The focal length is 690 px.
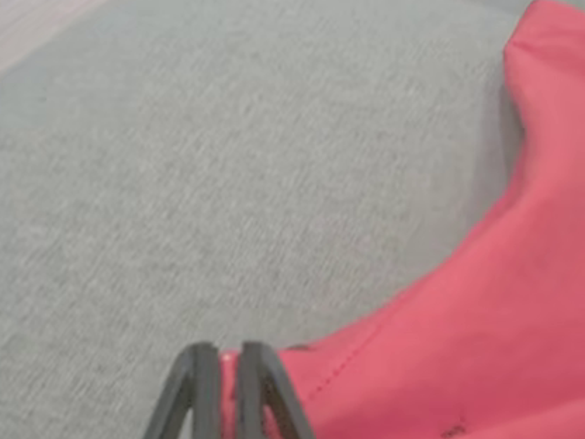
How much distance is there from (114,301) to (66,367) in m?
0.026

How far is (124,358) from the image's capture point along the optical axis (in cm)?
17.8

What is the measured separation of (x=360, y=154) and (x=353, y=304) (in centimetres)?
7.6

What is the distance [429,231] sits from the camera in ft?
0.760

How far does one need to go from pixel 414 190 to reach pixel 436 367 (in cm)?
10.3

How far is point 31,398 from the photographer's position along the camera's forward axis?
6.53 inches

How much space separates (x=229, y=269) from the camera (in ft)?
0.680

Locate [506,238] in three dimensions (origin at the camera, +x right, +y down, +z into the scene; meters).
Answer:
(0.058, 0.006, 0.193)

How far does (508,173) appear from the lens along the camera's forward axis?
264 millimetres

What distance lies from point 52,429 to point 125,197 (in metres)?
0.089

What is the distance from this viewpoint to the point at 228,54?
31.4cm

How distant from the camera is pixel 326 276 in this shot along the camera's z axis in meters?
0.209

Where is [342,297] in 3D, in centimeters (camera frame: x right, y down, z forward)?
(1.5, 2.3, 20.4)

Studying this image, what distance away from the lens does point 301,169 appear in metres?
0.250

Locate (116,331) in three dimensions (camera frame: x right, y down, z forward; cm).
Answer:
(-4.9, 3.1, 18.5)

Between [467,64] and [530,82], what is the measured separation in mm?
59

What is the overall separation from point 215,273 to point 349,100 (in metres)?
0.117

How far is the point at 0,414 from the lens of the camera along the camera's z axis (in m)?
0.162
